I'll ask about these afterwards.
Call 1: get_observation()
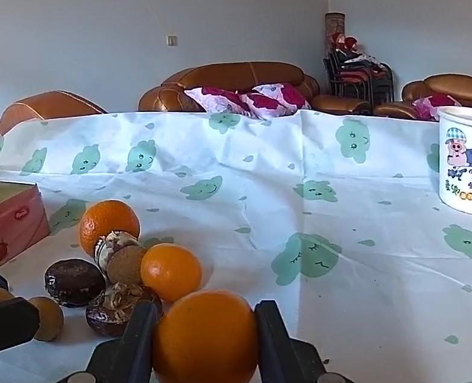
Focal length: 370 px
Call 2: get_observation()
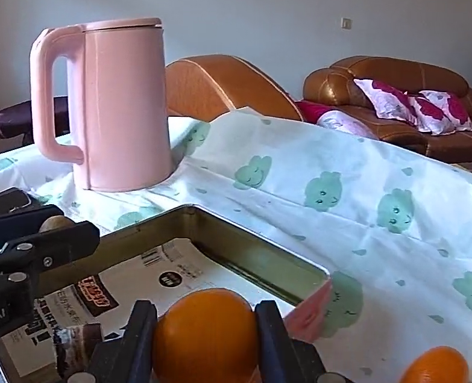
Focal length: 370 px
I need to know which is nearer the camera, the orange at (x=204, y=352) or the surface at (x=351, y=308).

the orange at (x=204, y=352)

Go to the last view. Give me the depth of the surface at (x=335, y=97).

8.2 ft

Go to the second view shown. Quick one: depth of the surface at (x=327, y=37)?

8.9 ft

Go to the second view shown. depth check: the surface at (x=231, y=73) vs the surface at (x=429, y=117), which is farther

the surface at (x=429, y=117)

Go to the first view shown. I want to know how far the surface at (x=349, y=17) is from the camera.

14.1 ft

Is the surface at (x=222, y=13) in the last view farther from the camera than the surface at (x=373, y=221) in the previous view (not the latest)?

yes

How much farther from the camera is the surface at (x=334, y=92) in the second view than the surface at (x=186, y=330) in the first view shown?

7.9 ft

